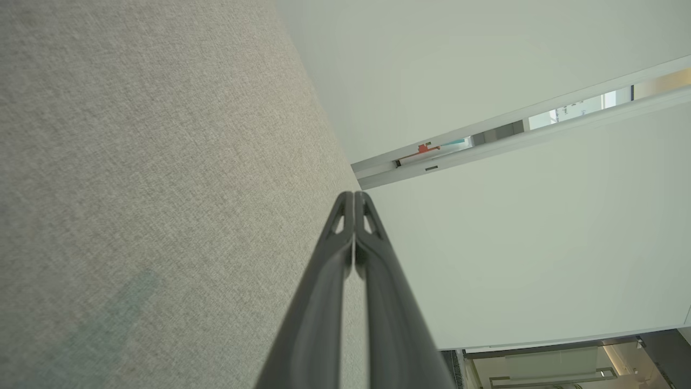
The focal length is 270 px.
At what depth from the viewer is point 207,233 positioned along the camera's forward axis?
0.170 m

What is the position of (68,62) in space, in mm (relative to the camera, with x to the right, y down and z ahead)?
(-140, -62, 123)

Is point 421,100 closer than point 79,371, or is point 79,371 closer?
point 79,371

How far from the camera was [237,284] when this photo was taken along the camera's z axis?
18.0 centimetres

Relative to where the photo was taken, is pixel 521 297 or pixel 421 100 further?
pixel 521 297

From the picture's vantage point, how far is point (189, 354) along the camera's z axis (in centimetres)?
14.4

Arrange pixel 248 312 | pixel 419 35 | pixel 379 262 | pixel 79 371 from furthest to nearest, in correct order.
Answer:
pixel 419 35 → pixel 248 312 → pixel 79 371 → pixel 379 262

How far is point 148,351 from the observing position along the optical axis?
12.7 cm

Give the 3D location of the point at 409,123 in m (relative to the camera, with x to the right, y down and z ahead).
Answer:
(0.172, -0.167, 0.710)

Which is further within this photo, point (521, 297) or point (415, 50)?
point (521, 297)

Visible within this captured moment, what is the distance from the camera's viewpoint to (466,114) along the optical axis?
0.669m

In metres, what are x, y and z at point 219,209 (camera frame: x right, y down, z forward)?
(-0.088, 0.017, 0.182)

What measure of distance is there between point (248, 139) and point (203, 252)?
0.338ft

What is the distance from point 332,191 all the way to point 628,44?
27.94 inches

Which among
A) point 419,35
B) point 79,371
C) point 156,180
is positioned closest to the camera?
point 79,371

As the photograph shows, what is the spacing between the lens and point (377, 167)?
31.48 inches

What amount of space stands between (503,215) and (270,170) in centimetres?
78.0

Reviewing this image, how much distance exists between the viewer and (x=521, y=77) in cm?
59.9

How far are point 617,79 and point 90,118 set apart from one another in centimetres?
87.8

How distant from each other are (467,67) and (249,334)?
0.677 meters

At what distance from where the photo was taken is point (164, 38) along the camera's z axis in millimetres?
177

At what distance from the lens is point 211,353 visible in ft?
0.507

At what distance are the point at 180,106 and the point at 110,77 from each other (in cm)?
4.0
